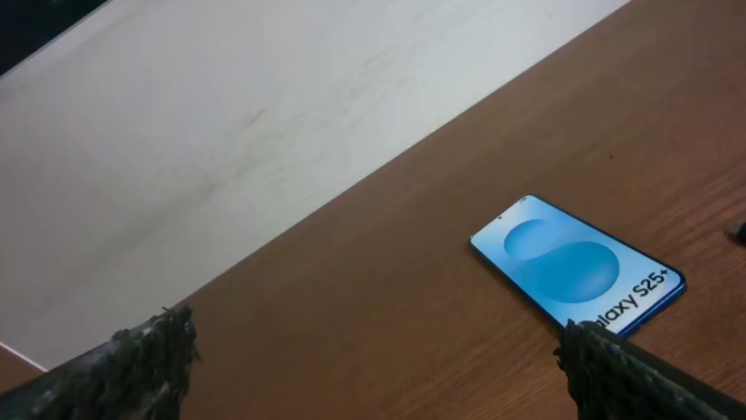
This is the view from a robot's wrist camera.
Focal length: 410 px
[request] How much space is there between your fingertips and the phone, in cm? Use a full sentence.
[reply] The gap from the gripper tips to the phone is around 22.6 centimeters.
